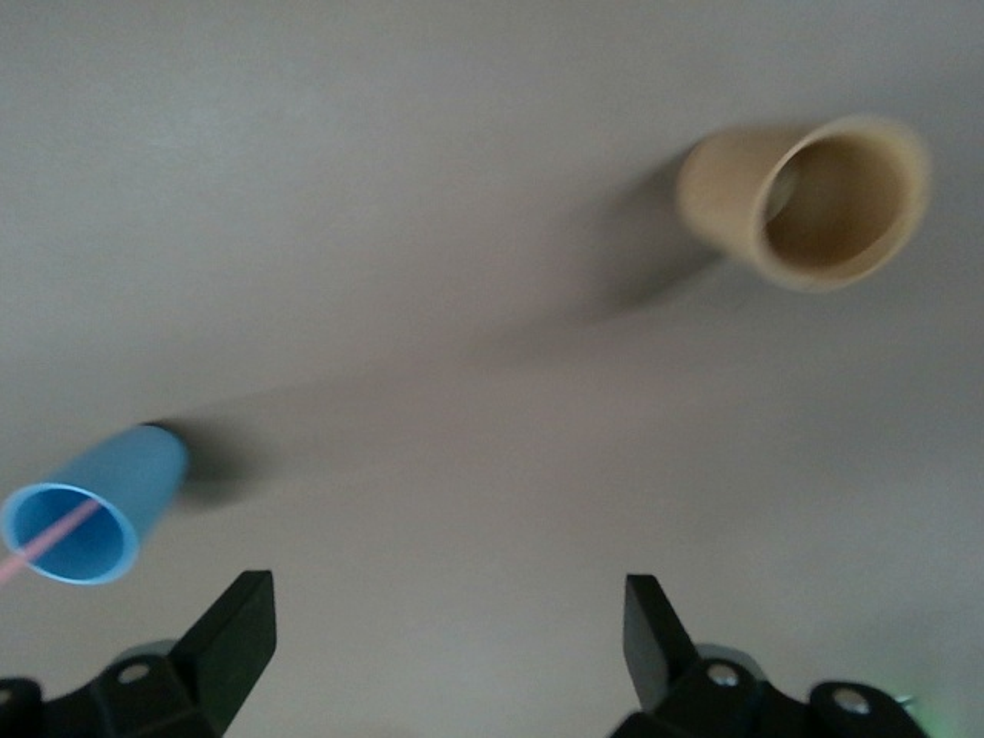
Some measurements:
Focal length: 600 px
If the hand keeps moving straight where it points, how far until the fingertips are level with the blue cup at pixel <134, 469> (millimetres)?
241 millimetres along the approach axis.

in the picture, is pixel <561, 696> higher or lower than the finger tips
Pixel <561, 696> is lower in the picture.

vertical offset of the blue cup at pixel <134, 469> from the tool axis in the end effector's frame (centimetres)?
It's 3.6 centimetres down in the gripper's frame.

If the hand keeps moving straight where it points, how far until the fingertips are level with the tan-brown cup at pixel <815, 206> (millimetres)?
215 millimetres along the approach axis.

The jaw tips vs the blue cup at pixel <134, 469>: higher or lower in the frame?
In the frame, the jaw tips appear lower than the blue cup at pixel <134, 469>.

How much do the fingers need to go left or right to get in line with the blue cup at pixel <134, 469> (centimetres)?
Probably 23.5 centimetres to the left.

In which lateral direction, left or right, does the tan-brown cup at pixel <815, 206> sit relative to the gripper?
Going by the photo, right.

